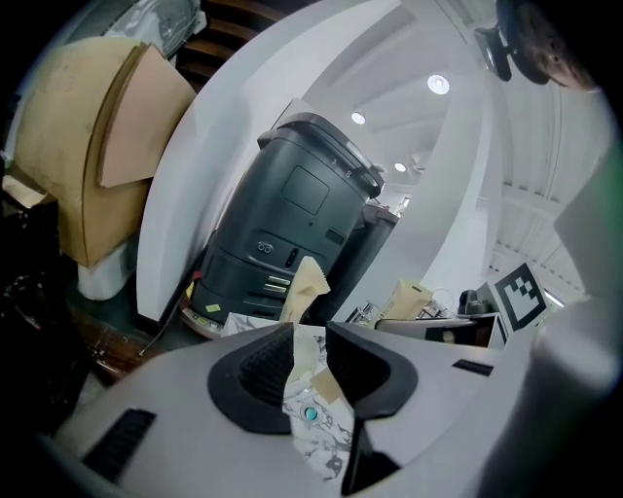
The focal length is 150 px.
Prompt: How far away does the big dark grey bin at column 293, row 225 sit from the point where this was shot? A rough figure will do. Don't use digits.
Response: fifty-three centimetres

Prompt: With pixel column 279, row 245 as zero, what's the depth of pixel column 410, row 126? A rough figure will do. Don't use digits.
Response: two hundred ninety centimetres

Prompt: Report the depth value at pixel column 446, row 262. A rough figure will do. Don't use digits.
Response: forty-nine centimetres

Prompt: Does pixel column 389, row 142 or pixel column 291, row 186 sit farther from the camera?
Response: pixel column 389, row 142

